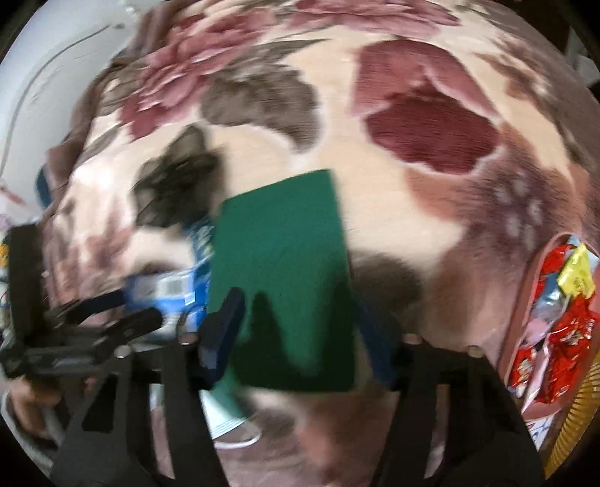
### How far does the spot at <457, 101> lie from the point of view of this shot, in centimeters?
About 16.3 centimeters from the camera.

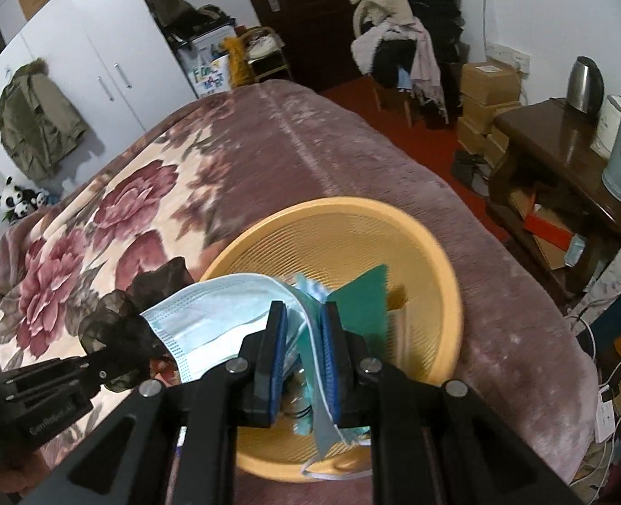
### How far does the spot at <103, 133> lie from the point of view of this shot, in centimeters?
About 131.4 centimeters from the camera.

